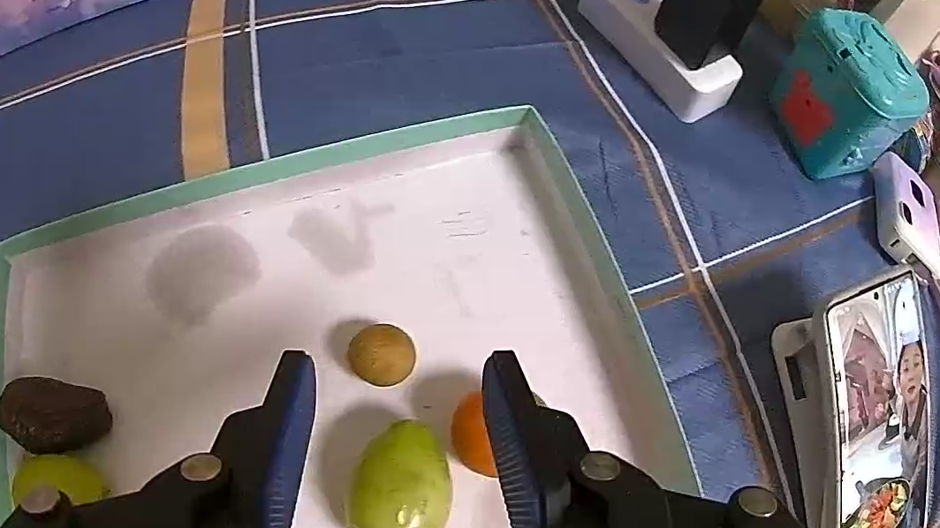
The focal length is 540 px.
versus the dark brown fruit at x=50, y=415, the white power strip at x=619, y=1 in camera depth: farther
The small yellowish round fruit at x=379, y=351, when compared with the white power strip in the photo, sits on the left.
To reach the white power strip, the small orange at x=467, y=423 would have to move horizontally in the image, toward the right.
